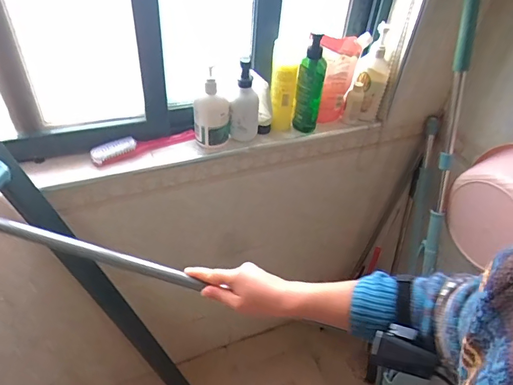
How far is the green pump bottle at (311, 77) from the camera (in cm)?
93.7
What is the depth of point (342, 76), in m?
0.925
